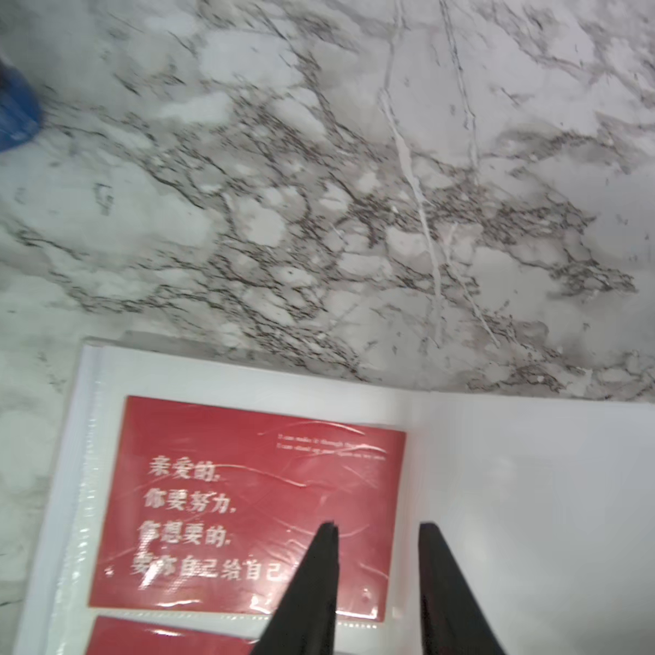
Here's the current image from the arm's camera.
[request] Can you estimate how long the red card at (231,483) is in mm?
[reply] 139 mm
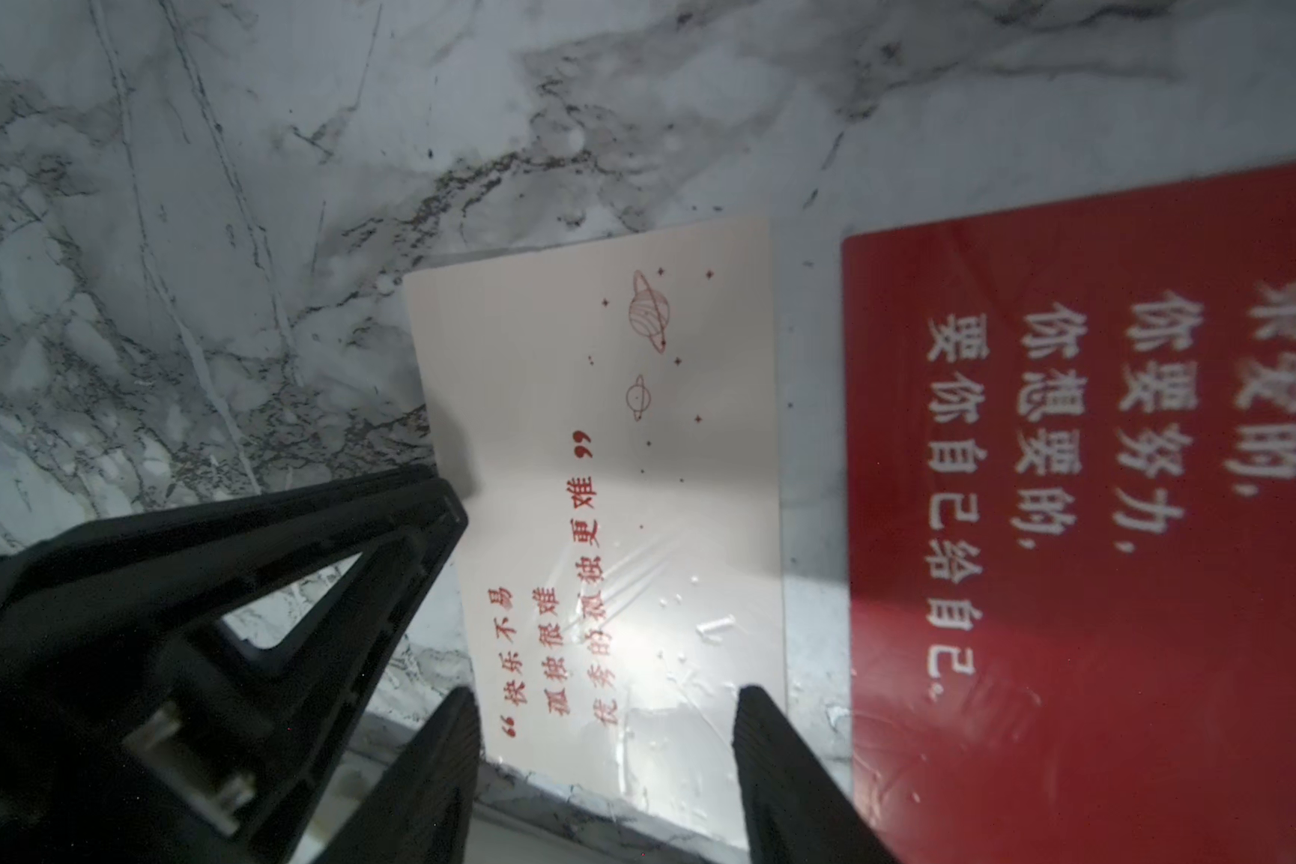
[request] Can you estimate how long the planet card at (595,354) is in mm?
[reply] 149 mm
